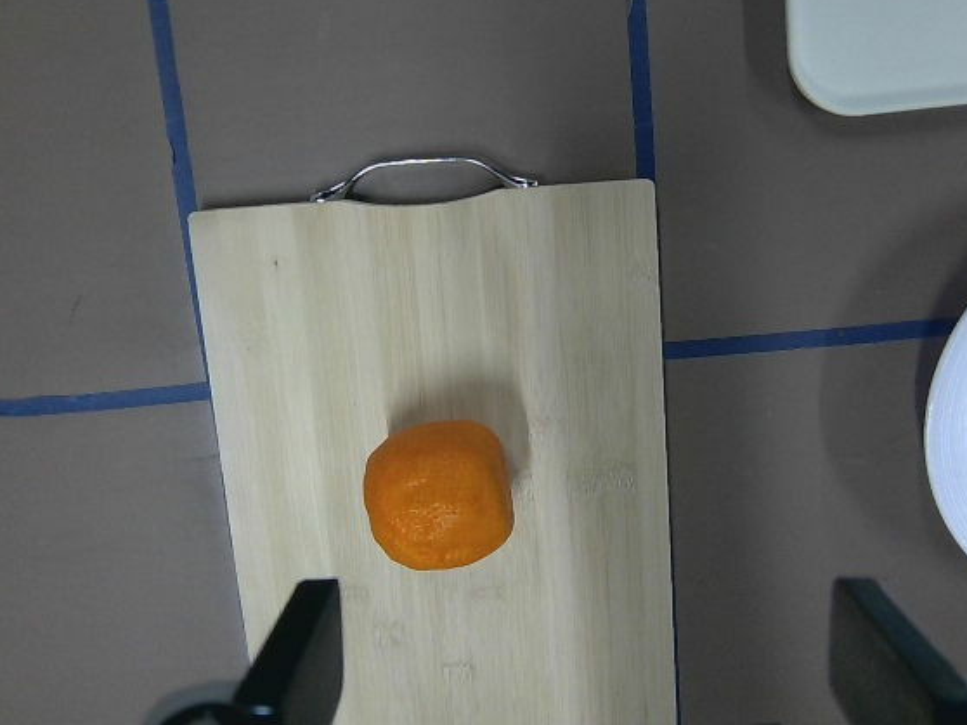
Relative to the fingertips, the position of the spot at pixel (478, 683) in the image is lower.
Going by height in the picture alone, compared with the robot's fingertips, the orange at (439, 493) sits higher.
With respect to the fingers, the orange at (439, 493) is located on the left.
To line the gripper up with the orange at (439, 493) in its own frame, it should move 0.050 meters left and 0.049 meters down.
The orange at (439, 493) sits 0.370 meters from the camera.
